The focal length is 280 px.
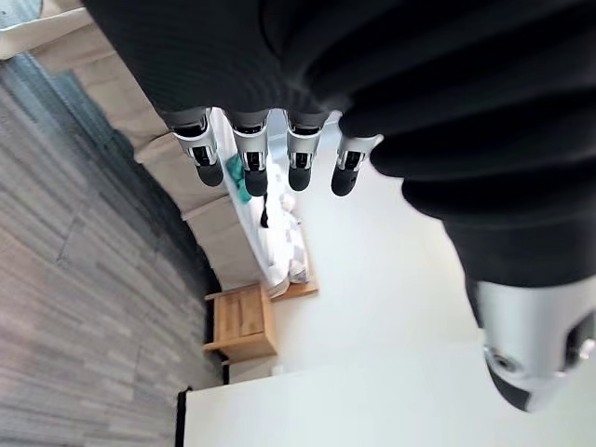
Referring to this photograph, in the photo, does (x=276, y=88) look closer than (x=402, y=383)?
Yes

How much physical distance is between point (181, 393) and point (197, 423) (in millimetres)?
159

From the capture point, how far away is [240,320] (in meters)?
1.815

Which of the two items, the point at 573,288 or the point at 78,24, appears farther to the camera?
the point at 78,24

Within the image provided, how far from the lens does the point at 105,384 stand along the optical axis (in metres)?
0.933

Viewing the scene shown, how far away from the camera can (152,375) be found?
1.156 metres

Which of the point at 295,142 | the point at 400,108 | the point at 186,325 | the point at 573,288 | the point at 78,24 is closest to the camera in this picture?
the point at 400,108

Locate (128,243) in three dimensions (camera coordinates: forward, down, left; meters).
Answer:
(1.194, 0.046, 0.749)

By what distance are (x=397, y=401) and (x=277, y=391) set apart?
525 millimetres

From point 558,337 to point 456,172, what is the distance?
9.3 cm

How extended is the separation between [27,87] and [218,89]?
1.247 m

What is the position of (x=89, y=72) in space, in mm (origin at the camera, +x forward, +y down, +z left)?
(896, -512, 687)

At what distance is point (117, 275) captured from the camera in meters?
1.094

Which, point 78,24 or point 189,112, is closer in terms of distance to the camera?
point 189,112

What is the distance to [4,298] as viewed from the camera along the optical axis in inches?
27.71

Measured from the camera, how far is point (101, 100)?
0.961 m

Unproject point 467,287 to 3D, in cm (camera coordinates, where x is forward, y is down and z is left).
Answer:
(12.4, 2.4, -7.1)

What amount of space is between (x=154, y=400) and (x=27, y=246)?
0.745m

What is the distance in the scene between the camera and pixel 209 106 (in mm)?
87

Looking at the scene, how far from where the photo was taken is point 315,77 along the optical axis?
0.217 feet

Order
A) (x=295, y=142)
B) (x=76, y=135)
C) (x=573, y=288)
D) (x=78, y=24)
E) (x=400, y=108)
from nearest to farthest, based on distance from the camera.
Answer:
(x=400, y=108) → (x=573, y=288) → (x=295, y=142) → (x=78, y=24) → (x=76, y=135)

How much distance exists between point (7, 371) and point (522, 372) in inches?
40.31

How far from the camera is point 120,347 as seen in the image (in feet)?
3.377
